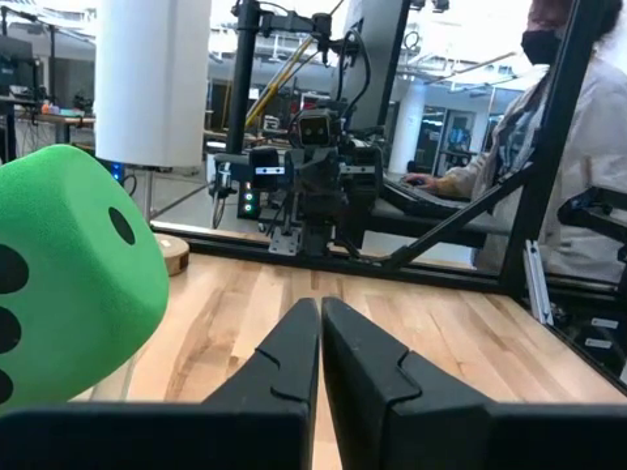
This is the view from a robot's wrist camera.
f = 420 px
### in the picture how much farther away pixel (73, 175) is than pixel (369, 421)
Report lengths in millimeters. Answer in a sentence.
The range offset of pixel (73, 175) beyond pixel (369, 421) is 79 mm.

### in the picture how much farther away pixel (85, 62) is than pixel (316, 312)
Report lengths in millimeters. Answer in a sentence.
The range offset of pixel (85, 62) beyond pixel (316, 312) is 4398 mm.

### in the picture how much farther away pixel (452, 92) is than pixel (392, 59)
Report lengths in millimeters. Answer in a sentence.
The range offset of pixel (452, 92) beyond pixel (392, 59) is 3595 mm.

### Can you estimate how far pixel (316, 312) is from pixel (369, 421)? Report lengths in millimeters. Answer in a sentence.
A string stretched from pixel (369, 421) to pixel (316, 312) would measure 31 mm.

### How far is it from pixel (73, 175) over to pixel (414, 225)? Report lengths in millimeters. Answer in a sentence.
A straight line from pixel (73, 175) to pixel (414, 225) would be 1019 mm long.

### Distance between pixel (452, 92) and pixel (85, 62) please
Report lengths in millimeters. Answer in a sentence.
Pixel (85, 62) lies at a distance from pixel (452, 92) of about 3977 mm.

